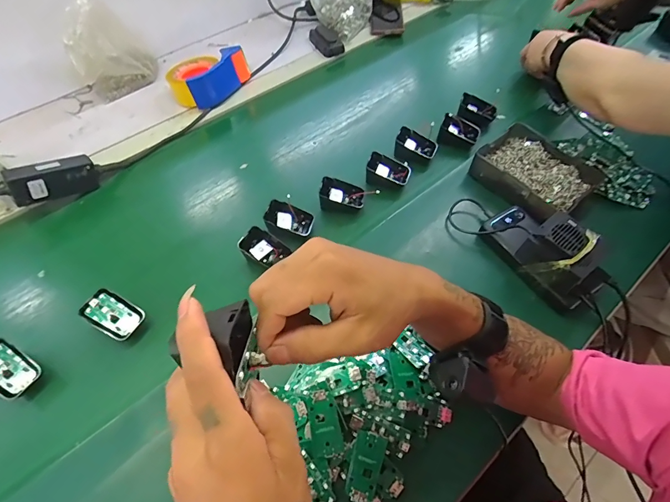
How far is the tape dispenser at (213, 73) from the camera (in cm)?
75.0
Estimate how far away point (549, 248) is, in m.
0.457
